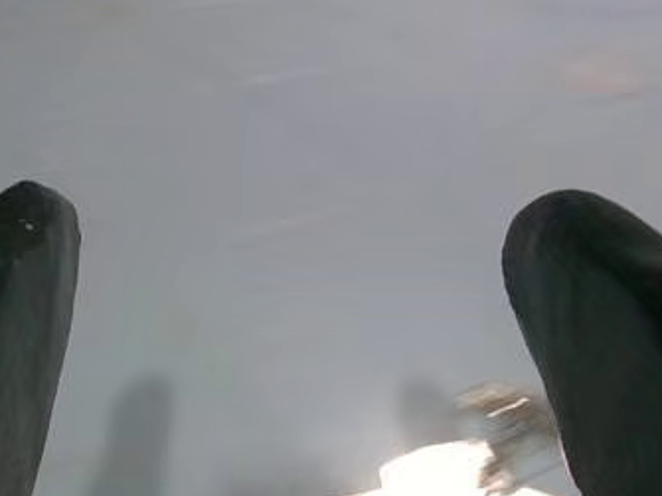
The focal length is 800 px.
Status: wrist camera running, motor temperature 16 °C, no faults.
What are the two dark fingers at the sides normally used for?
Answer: They are used for gripping and holding objects.
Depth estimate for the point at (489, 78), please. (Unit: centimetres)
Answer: approximately 39.4cm
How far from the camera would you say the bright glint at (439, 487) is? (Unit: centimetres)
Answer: approximately 18.5cm
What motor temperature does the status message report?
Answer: 16 °C
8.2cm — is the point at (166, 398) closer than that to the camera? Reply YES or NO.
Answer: NO
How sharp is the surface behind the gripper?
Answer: Blurry, with little detail.
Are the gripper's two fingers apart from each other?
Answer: Yes, there is a wide gap between the two fingers.
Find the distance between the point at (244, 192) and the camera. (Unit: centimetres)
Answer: approximately 28.2cm
